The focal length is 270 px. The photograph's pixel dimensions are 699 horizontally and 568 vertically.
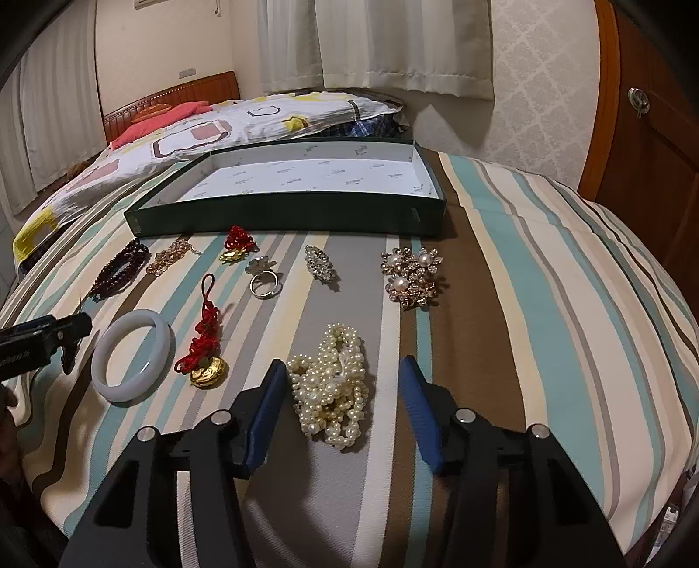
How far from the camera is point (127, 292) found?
0.579 ft

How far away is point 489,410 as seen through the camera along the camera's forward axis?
10.7cm

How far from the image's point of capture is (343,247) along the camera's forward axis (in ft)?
0.658

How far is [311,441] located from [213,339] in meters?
0.078

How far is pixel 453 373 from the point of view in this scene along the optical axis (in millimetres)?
123

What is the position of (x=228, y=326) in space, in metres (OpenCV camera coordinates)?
(-0.067, 0.016, 0.150)

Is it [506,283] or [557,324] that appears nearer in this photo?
[557,324]

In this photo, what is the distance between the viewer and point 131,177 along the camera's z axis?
493mm

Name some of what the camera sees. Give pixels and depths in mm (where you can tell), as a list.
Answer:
- pearl necklace [334, 385]
- wooden door [647, 109]
- red-and-gold charm [203, 350]: 127 mm
- patterned quilt [210, 127]: 664 mm
- ring [264, 284]
- empty dark green box [284, 212]: 206 mm

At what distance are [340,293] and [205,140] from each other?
2.504 feet

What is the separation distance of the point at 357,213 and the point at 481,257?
0.336 feet

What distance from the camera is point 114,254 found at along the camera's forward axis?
0.222 m

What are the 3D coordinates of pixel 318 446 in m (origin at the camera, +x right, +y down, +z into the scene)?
(-0.010, 0.062, 0.102)

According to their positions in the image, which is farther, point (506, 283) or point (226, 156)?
point (226, 156)

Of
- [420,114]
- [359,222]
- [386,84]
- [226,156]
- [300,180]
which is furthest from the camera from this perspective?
[420,114]

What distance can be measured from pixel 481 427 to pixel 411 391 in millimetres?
36

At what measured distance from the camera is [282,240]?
21.0cm

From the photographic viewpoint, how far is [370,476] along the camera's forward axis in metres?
0.092
